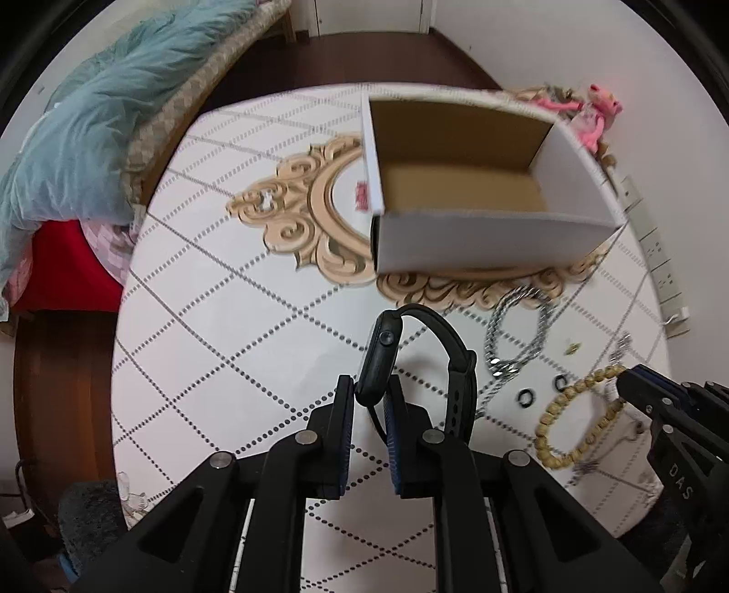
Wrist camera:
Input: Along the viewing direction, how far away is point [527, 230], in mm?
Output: 143 mm
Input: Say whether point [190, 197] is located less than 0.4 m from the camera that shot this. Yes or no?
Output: yes
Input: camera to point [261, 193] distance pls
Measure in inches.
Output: 8.6 in
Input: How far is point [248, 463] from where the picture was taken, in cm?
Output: 6.5 cm
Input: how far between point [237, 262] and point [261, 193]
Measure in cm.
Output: 7.0 cm
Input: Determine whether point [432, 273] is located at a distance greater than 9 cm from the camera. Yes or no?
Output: yes
